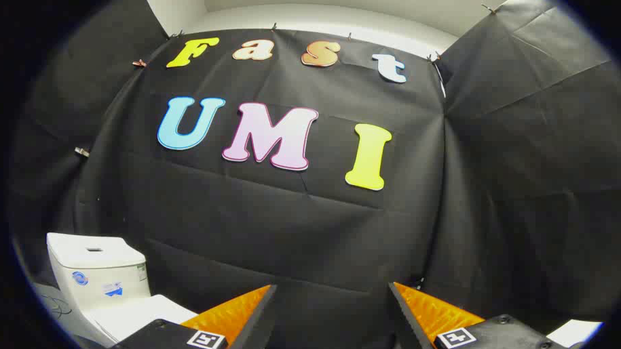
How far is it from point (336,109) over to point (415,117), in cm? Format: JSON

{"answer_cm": 47.9}

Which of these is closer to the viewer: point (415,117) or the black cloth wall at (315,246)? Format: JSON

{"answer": "black cloth wall at (315,246)"}

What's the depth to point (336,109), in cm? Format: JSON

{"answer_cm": 108.1}

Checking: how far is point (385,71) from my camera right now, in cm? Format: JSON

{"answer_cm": 121.0}

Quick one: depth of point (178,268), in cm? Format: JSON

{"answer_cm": 69.9}

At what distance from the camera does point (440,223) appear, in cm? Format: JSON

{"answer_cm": 100.0}

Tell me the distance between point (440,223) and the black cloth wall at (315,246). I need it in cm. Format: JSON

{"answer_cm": 69.0}

